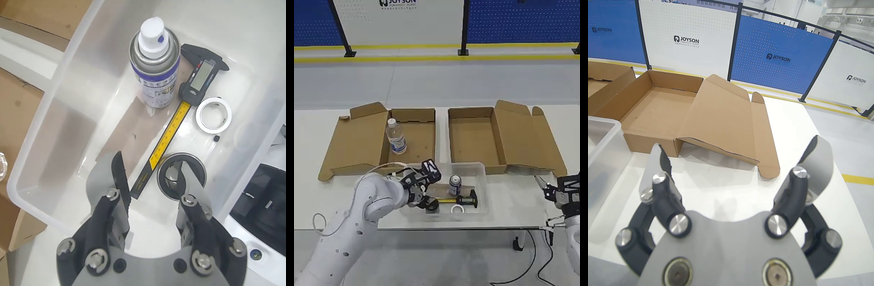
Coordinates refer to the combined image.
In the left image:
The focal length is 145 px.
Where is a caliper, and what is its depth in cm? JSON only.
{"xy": [170, 125], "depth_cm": 20.6}
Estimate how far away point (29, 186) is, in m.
0.151
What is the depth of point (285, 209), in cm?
60.4
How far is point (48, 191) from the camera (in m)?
0.167
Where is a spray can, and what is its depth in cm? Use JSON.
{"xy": [156, 74], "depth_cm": 12.0}
